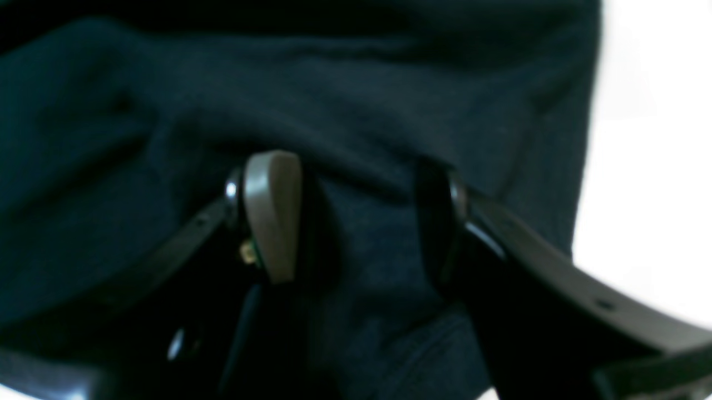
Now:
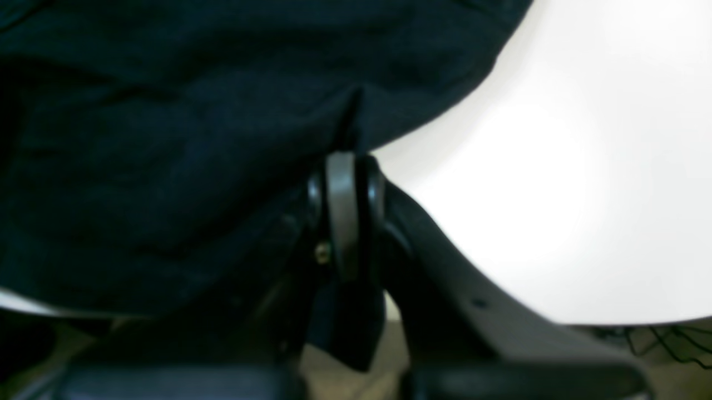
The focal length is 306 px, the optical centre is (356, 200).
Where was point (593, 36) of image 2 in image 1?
out of view
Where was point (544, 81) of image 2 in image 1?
out of view
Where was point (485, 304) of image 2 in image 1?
on the gripper
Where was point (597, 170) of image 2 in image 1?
out of view
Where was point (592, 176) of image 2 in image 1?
out of view
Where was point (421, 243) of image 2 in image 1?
on the gripper
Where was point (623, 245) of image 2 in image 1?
out of view
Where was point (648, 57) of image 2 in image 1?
out of view
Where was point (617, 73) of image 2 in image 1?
out of view
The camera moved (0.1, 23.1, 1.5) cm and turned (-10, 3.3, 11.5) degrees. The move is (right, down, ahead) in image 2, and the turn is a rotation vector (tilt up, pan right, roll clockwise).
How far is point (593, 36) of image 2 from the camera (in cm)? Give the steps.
Match in image 1: out of view, so can't triangulate
Depth by eye ≈ 12.0 cm
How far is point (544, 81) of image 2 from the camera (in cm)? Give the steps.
Match in image 1: out of view, so can't triangulate
Depth by eye ≈ 12.1 cm
